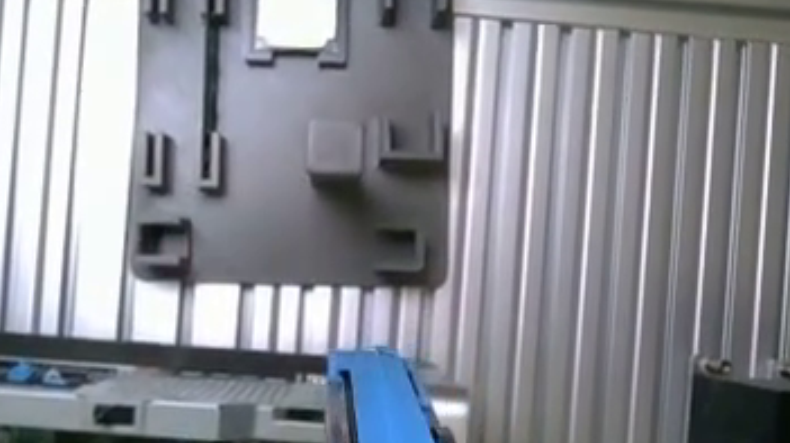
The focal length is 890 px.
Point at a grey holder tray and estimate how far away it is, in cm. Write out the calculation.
Position in the image: (298, 73)
Opposite edges: (137, 115), (450, 124)
Span in pixels = √((450 - 137)² + (124 - 115)²) = 313 px
True span ≈ 20.3 cm
Distance = focal length · true span / span in pixels = 890 · 20.3 / 313 = 57.7 cm
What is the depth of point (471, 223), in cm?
59.1
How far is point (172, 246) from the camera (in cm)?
56.8
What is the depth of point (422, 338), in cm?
59.1
